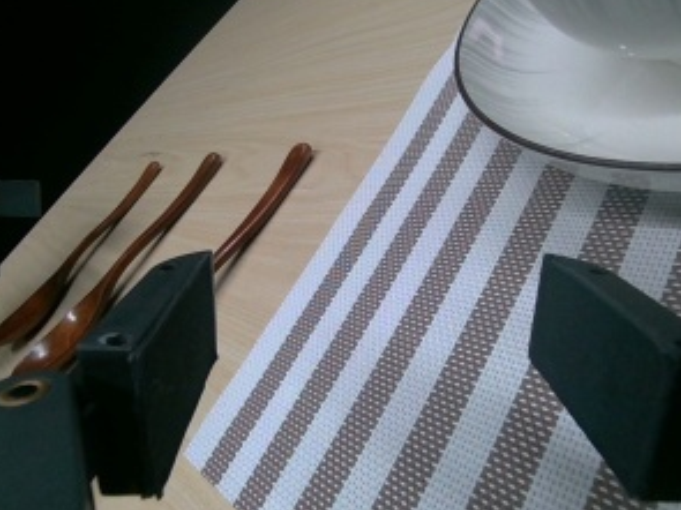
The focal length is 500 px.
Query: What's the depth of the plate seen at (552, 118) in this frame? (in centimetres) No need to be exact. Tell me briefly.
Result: Depth: 16 centimetres.
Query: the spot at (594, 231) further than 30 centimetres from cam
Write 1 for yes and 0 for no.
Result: 0
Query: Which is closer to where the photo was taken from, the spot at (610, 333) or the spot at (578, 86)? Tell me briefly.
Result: The spot at (610, 333) is nearer the lens.
